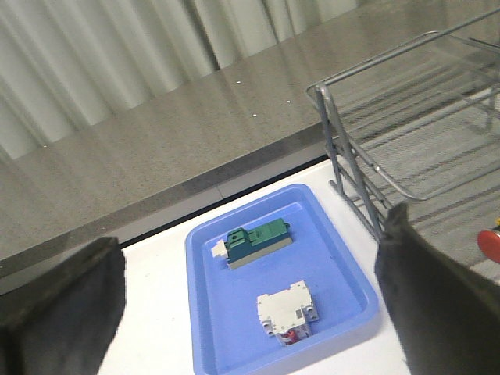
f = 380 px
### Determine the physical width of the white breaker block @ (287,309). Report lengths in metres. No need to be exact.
0.07 m

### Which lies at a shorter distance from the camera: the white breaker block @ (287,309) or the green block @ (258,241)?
The white breaker block

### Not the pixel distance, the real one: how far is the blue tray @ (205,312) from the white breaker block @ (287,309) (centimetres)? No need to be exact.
14 cm

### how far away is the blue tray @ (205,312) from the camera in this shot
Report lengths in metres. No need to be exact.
0.58 m

